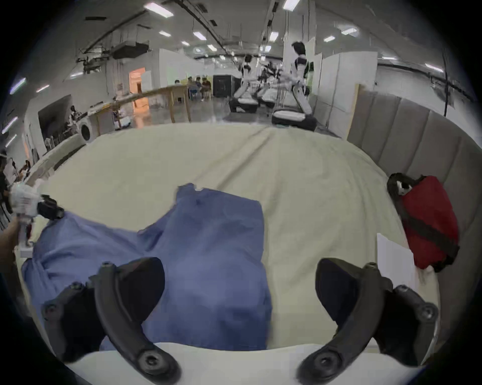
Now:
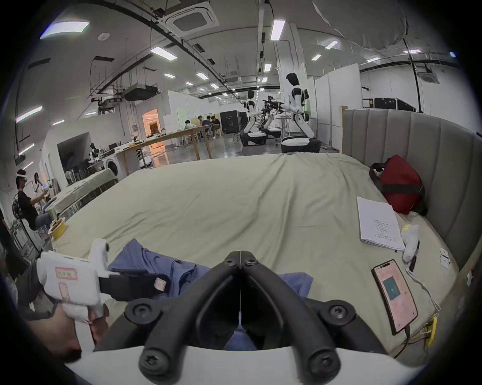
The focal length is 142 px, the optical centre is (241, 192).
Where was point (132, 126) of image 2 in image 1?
[117, 86]
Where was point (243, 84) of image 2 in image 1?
[243, 49]
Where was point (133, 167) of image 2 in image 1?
[106, 129]
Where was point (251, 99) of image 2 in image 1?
[247, 63]
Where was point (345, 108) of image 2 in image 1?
[362, 88]
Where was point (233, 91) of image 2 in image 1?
[232, 55]
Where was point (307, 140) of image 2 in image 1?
[303, 115]
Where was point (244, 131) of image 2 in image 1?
[234, 96]
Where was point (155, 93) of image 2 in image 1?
[145, 51]
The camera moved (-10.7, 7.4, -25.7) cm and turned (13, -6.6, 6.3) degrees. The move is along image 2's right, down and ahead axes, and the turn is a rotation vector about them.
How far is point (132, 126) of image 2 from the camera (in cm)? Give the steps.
Match in image 1: (117, 86)
Lens distortion: too large to triangulate
Depth ≈ 569.5 cm
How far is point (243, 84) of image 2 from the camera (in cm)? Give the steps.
Match in image 1: (243, 49)
Lens distortion: too large to triangulate
Depth ≈ 679.1 cm
